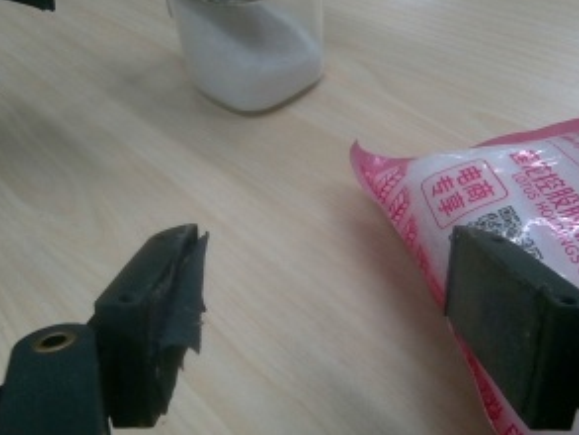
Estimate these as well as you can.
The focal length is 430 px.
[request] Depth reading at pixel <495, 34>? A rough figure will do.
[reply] approx. 12 inches
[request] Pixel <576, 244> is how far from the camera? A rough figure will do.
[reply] approx. 5 inches
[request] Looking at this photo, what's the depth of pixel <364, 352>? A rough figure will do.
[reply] approx. 6 inches
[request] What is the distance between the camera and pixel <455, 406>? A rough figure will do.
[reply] approx. 5 inches
